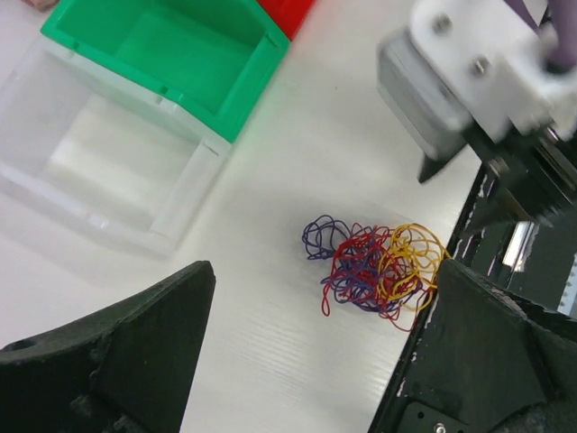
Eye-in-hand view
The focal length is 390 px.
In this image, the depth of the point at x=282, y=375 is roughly 37.2 centimetres.
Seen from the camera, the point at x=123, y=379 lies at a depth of 8.7 centimetres.
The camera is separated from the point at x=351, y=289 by 35.4 centimetres.
